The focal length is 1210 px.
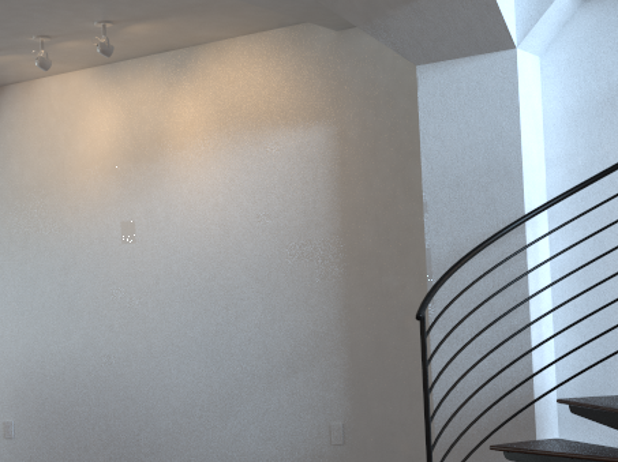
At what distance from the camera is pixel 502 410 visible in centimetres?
637

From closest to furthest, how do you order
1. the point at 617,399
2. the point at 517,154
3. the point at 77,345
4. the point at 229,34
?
1. the point at 617,399
2. the point at 517,154
3. the point at 229,34
4. the point at 77,345

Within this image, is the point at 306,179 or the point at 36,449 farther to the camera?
the point at 36,449

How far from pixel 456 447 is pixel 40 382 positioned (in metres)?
3.53

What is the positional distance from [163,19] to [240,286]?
172cm

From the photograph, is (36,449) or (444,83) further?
(36,449)

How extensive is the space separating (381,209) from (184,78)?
5.73 feet

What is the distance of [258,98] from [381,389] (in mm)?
2003

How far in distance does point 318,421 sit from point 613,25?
9.49 ft

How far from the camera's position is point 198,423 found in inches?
311

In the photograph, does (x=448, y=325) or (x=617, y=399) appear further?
(x=448, y=325)

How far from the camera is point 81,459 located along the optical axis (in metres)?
8.49

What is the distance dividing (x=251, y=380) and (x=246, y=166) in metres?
1.36

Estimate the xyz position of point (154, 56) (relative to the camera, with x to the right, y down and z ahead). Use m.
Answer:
(-1.03, -1.16, 8.20)

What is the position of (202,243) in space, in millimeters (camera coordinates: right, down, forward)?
(-694, 83, 7926)

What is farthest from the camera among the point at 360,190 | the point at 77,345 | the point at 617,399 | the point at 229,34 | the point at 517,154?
the point at 77,345

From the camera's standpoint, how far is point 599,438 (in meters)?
6.37

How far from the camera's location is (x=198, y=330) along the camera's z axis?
7.92 m

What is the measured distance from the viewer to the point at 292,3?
264 inches

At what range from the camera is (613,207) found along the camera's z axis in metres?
6.38

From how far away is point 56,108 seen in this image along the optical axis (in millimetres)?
8698

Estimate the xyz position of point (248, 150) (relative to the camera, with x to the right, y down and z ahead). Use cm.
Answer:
(-38, -51, 774)

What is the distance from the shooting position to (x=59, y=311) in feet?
28.3
